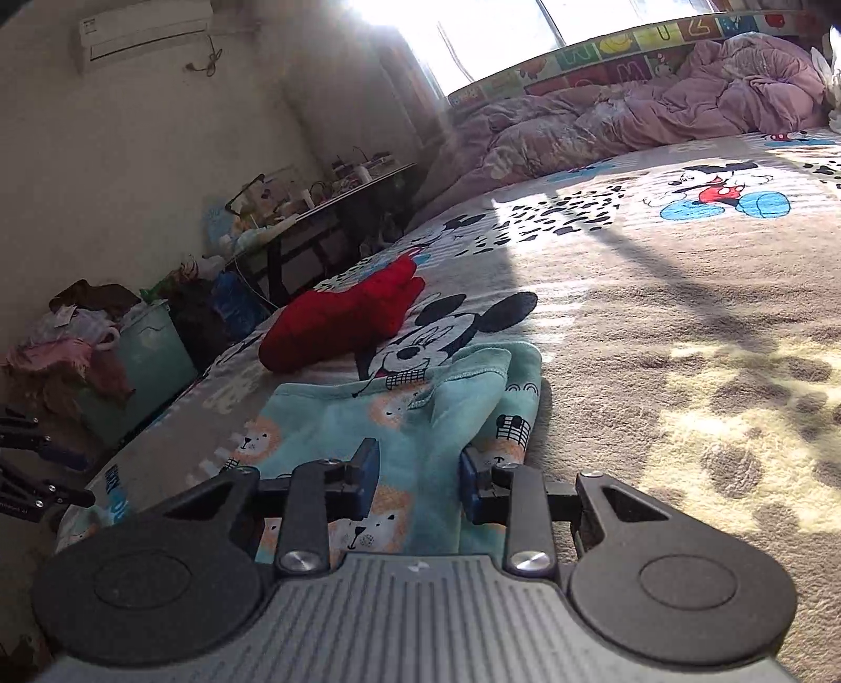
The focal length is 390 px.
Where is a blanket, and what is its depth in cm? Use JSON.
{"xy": [526, 131], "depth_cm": 110.6}
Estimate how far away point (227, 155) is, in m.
1.69
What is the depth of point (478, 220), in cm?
82.9
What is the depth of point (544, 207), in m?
0.69
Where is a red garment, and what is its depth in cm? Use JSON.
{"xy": [322, 326], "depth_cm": 44.4}
